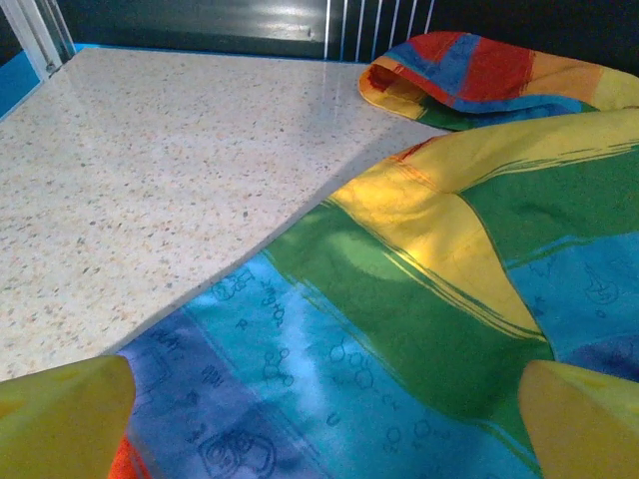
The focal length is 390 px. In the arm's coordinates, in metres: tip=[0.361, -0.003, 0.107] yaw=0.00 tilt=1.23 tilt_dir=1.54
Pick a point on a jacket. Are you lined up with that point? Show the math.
Jacket: pixel (369, 289)
Where the gripper would land, going straight down: (309, 474)
Gap right in the picture ≈ 0.030 m
Gap up in the picture ≈ 0.088 m
Picture right, in the arm's axes = (cos(yaw), sin(yaw)) = (cos(0.00), sin(0.00)) = (1.000, 0.000)
Picture up, in the arm's axes = (-sin(yaw), cos(yaw)) = (0.000, 1.000)
Move = gap right · picture right + gap up · picture up = 0.030 · (1.000, 0.000) + 0.088 · (0.000, 1.000) = (0.030, 0.088) m
New position = tip + move = (0.361, -0.003) + (0.030, 0.088) = (0.391, 0.085) m
Distance to move = √(0.030² + 0.088²) = 0.093 m
Lined up (within 0.02 m)? 0.093 ≥ 0.02, so no
